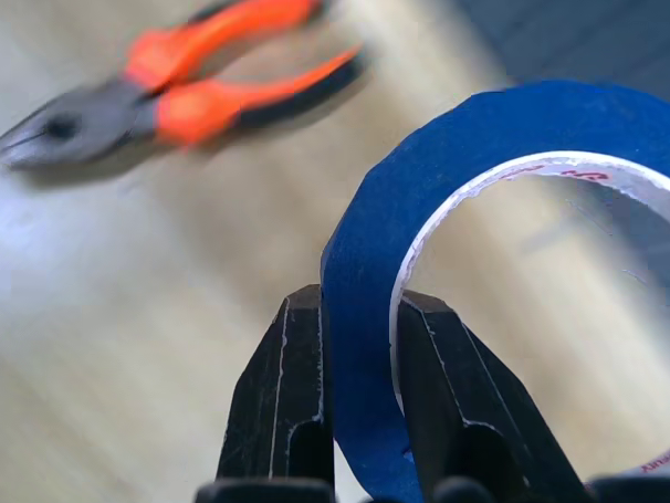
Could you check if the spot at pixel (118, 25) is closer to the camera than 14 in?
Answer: Yep.
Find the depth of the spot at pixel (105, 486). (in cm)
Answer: 14.8 cm.
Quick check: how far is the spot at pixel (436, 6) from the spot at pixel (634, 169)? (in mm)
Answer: 180 mm.
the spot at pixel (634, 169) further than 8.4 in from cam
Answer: Nope.
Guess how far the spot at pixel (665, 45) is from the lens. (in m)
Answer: 0.189 m.
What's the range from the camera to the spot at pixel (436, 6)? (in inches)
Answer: 9.3 in.
